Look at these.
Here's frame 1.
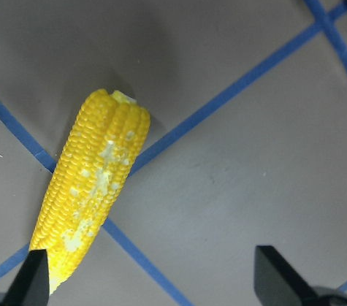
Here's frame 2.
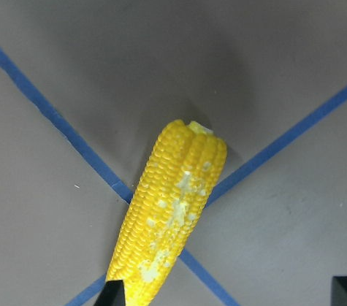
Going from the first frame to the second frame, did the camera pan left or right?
left
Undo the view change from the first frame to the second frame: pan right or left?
right
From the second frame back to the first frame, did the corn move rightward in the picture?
no
